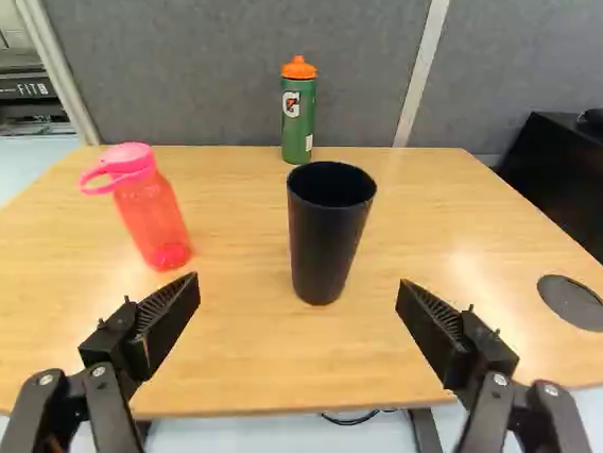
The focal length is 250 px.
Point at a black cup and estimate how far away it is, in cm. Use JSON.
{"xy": [331, 194], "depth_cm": 30.4}
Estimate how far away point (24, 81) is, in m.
2.114
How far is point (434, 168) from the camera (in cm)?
62.6
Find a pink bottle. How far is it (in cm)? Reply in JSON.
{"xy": [144, 199], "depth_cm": 28.3}
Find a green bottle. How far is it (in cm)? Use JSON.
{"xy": [298, 76], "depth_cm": 49.7}
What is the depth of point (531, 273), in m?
0.382
